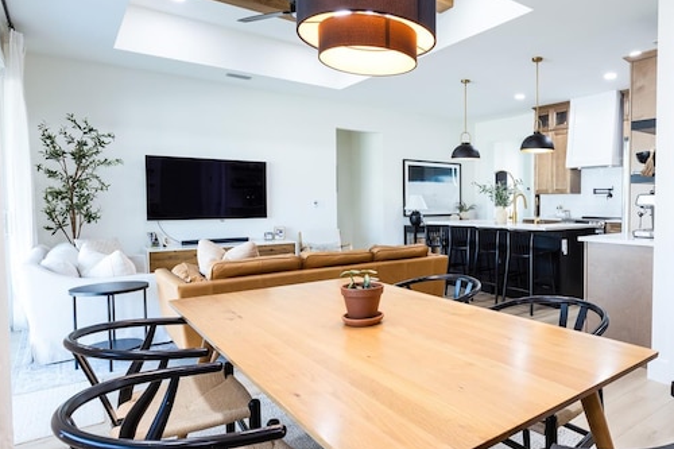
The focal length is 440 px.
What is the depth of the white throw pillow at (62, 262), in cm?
362.0
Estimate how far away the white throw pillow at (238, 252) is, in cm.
353.2
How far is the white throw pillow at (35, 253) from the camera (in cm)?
368.1
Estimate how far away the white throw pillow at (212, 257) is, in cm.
344.7
